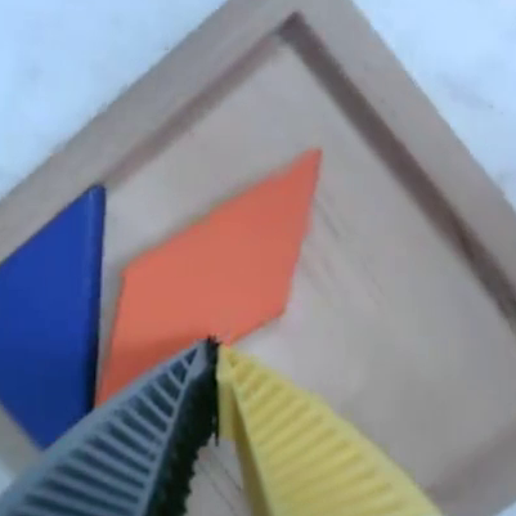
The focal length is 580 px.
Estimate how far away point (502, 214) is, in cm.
12.4
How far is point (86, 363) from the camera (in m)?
0.13
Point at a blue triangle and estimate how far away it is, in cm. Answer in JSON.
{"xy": [34, 321], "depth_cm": 12.9}
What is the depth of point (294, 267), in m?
0.13
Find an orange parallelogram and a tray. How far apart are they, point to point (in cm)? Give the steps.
Orange parallelogram: pixel (219, 263), depth ≈ 13.0 cm
Tray: pixel (457, 193), depth ≈ 12.4 cm
Gap across the image ≈ 5.3 cm
Depth gap = 13.0 - 12.4 = 0.6 cm
Total distance = √(gap across the image² + depth gap²) = √(5.3² + 0.6²) = 5.3 cm
